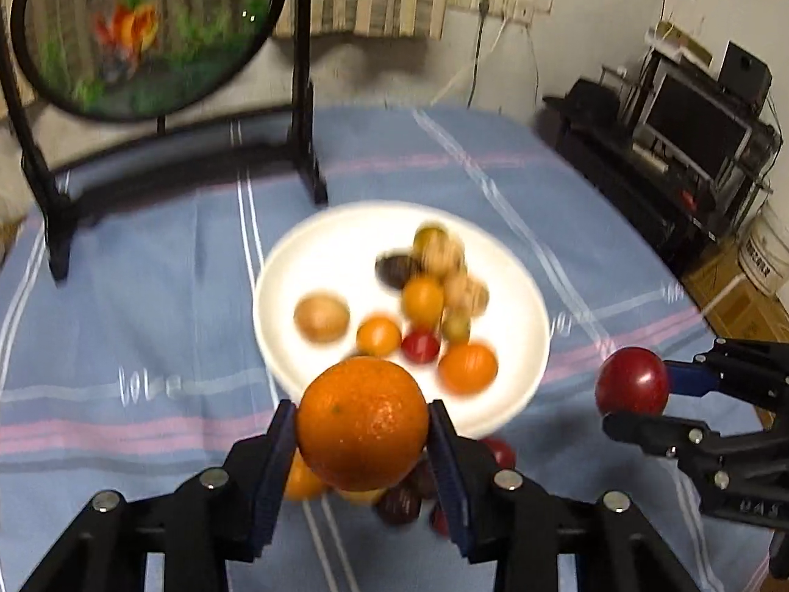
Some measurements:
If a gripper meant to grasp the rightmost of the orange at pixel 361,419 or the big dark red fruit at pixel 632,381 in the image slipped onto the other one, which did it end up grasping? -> the orange
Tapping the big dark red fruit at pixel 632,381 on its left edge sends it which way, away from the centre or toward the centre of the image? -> away from the centre
